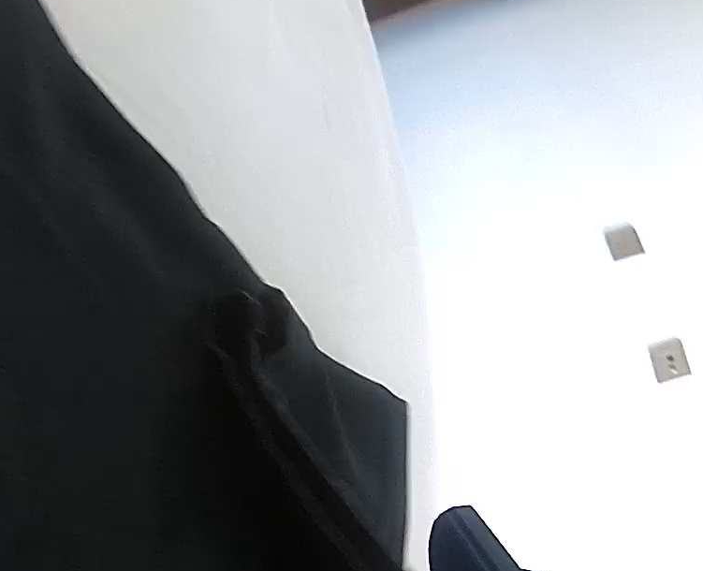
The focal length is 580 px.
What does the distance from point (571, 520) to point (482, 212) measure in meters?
0.938

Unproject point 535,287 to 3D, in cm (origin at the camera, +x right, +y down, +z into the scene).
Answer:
(53.9, -0.4, 164.1)

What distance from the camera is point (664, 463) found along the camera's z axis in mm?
1407

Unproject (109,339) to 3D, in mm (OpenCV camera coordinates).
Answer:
(-87, 19, 197)

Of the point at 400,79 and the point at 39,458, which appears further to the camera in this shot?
the point at 400,79

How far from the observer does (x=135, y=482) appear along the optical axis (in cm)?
18.6

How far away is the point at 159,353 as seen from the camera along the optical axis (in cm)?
21.7

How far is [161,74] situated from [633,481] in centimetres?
158.6

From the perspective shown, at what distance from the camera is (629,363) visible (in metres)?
1.511

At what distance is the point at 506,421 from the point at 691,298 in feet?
2.144

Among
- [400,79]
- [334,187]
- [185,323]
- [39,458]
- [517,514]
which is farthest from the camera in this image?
[400,79]

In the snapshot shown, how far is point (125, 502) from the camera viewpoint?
18.0cm

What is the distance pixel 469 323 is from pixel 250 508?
1.537 meters

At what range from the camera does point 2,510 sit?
0.443 feet

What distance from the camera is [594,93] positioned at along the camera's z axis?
1783 millimetres

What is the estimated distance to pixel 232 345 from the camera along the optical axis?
9.35 inches

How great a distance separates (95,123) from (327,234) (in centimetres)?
27.4

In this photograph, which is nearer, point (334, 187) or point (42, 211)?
point (42, 211)

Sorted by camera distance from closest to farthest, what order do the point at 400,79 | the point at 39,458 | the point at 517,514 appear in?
the point at 39,458
the point at 517,514
the point at 400,79

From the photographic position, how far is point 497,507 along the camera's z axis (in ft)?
5.015

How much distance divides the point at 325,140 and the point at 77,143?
371 millimetres

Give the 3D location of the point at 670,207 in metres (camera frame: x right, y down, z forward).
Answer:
(0.952, -0.248, 1.524)
